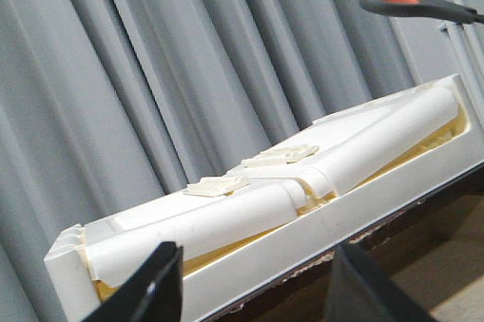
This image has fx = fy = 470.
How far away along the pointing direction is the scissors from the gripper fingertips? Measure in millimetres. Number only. 298
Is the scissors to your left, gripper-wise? No.
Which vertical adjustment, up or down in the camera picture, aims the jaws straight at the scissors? up
